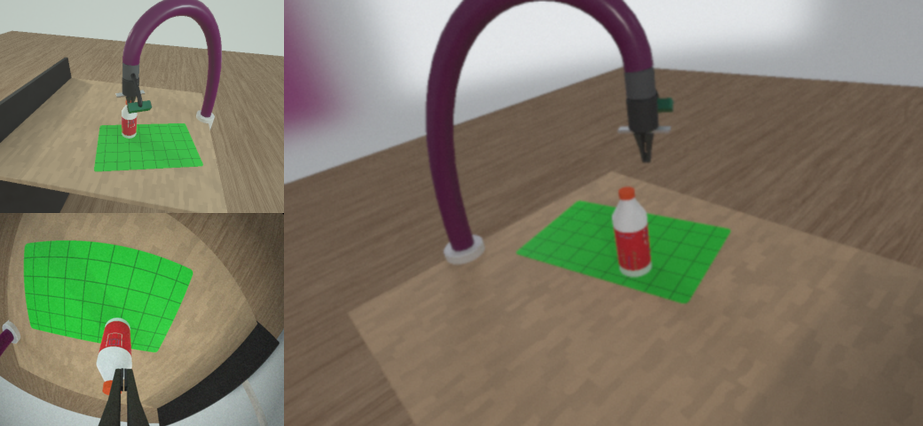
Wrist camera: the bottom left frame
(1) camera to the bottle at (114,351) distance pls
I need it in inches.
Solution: 7.6 in.
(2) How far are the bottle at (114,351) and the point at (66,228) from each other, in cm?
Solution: 27.4 cm.
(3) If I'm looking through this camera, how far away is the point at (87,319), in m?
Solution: 0.284 m.
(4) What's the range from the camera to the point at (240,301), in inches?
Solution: 12.1 in.
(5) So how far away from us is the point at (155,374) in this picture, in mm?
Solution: 430 mm.
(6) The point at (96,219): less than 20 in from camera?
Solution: Yes.
